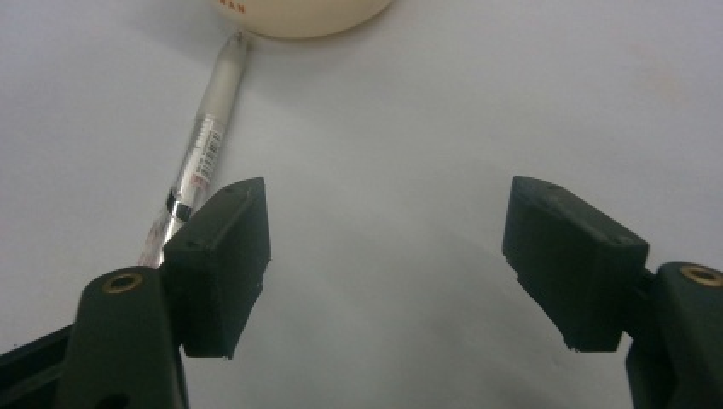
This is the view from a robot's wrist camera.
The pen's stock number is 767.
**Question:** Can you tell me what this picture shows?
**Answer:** A pen with a barcode label lies on a pale surface near the base of a cream-coloured rounded object, with two dark gripper fingers open in the foreground.

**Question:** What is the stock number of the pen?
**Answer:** The pen's stock number is 767.

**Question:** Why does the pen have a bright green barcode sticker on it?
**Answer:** The sticker on the pen is actually white with dark barcode lines, not bright green.

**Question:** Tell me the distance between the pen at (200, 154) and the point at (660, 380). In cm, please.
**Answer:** 14.0 centimetres

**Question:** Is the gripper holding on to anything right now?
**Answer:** No, its fingers are open with nothing between them.

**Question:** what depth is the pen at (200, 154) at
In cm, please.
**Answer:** 13.5 centimetres

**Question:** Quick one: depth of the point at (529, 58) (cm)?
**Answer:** 16.1 centimetres

